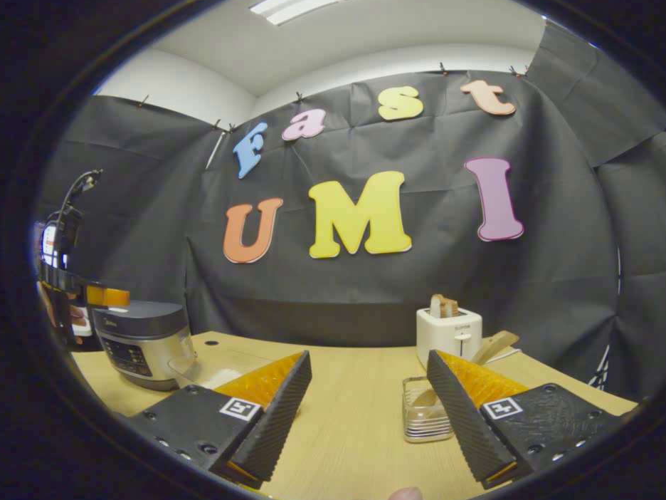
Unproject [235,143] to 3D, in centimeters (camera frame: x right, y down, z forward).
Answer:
(-61.5, -74.3, 121.2)

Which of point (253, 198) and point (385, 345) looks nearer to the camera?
point (385, 345)

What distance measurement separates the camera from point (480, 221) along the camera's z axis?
604mm

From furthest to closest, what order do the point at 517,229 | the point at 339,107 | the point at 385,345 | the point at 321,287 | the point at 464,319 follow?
1. the point at 339,107
2. the point at 321,287
3. the point at 385,345
4. the point at 517,229
5. the point at 464,319

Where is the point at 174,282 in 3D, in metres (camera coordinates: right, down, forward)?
(-0.841, 0.164, 1.006)

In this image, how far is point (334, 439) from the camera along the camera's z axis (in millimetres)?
235

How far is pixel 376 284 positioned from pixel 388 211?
0.270 metres

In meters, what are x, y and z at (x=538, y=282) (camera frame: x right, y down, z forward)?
(0.624, 0.098, 0.507)

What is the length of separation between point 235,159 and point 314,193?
670mm

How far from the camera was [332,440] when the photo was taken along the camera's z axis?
232 millimetres

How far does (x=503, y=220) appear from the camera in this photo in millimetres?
571

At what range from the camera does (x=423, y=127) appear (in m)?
0.760

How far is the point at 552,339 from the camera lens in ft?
1.440

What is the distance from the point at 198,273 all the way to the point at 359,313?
0.861m

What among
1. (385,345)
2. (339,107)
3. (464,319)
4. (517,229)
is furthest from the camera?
(339,107)

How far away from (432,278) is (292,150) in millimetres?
859

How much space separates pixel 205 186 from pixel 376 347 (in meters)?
1.283

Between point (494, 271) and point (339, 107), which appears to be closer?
point (494, 271)

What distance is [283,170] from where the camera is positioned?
980mm

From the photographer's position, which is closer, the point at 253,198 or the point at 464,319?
the point at 464,319

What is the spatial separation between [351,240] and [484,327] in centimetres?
54.9

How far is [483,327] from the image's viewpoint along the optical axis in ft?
1.920

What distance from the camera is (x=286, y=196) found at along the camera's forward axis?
0.933 m
